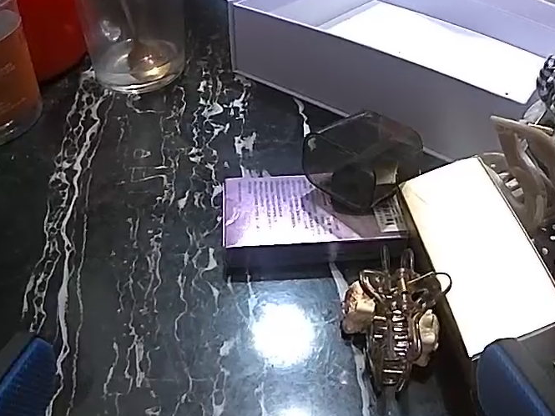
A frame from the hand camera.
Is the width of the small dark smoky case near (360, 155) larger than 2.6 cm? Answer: yes
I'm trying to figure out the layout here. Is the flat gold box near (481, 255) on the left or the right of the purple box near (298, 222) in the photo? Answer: right
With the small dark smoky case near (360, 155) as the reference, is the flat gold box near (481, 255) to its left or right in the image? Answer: right
